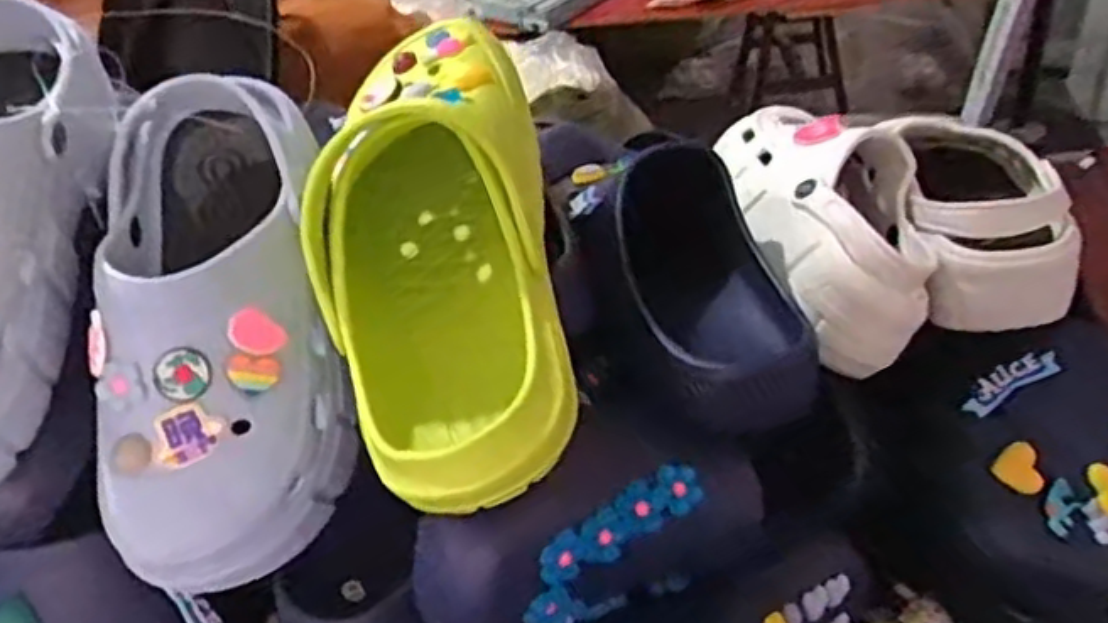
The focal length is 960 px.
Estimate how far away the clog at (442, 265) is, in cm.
45.8
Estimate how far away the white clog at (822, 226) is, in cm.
65.2
